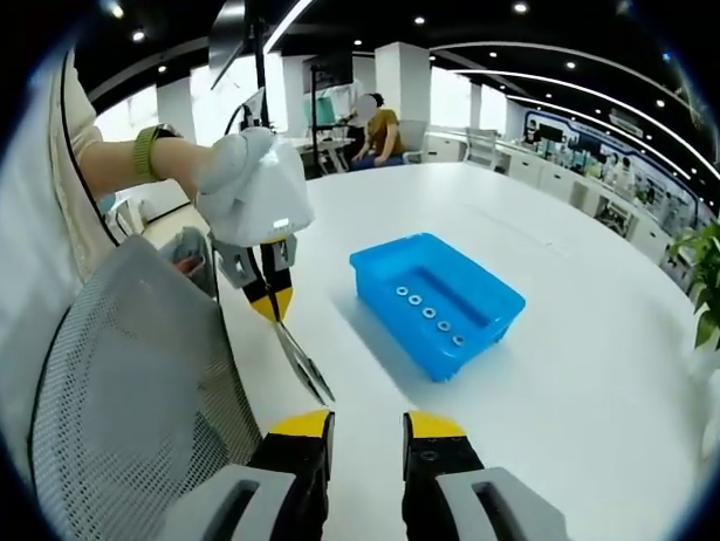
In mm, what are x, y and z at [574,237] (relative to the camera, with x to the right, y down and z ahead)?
(557, -103, 462)

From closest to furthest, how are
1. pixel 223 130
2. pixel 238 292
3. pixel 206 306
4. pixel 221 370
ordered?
pixel 221 370
pixel 206 306
pixel 238 292
pixel 223 130

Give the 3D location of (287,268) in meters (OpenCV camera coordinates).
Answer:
(-0.073, -0.002, 0.242)

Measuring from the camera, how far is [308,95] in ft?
5.447

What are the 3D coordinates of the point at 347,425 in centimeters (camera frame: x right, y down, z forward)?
(-1.1, 12.7, 17.4)

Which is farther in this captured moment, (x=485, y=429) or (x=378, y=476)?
(x=485, y=429)

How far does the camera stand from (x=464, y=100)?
4.125 m

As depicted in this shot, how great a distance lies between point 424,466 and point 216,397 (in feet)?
0.717

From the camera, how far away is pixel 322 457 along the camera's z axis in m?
0.065

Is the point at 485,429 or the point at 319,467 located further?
the point at 485,429

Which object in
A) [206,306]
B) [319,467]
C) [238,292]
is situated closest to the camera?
[319,467]

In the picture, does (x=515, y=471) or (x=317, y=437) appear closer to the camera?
(x=317, y=437)

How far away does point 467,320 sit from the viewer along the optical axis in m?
0.260

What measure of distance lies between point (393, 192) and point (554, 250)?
0.424 metres

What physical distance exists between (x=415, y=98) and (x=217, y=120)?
121.15 inches

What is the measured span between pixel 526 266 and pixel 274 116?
168.77 inches

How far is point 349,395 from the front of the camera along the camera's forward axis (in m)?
0.198

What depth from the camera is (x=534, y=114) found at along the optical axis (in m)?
4.069

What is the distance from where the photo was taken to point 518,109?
4285mm

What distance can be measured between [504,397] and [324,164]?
8.258ft

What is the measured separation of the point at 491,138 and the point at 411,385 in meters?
2.833

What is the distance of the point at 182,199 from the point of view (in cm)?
316.6

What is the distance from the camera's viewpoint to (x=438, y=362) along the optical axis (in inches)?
7.34
